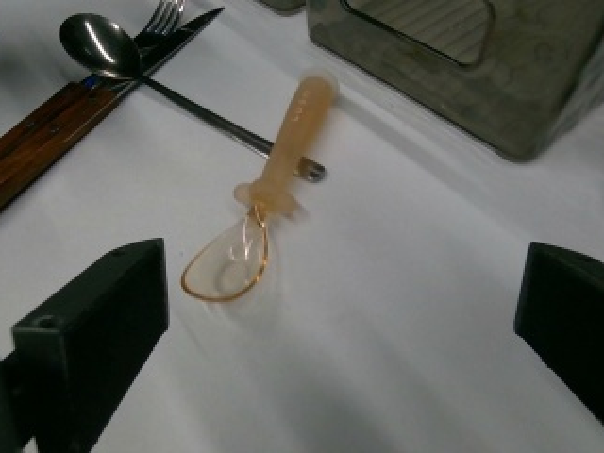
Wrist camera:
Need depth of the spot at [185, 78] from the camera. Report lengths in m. 0.238 meters
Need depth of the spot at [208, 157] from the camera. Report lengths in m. 0.198 meters
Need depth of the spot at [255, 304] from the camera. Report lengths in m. 0.150 meters
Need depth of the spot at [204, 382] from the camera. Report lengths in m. 0.136 meters
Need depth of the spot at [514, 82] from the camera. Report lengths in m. 0.155 meters
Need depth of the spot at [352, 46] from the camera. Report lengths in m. 0.217 meters
